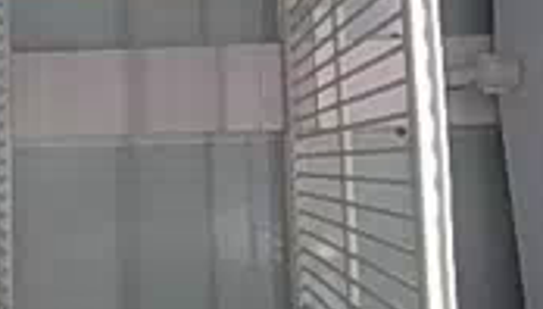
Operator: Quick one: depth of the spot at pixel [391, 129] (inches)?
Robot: 27.2in
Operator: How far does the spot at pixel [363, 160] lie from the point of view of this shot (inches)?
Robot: 27.4in
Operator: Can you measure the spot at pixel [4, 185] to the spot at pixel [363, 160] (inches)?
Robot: 13.8in
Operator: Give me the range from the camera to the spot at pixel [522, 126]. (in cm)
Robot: 65.1cm
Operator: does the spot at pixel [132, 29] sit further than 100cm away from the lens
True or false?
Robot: false
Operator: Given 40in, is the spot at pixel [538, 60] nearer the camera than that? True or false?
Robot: true
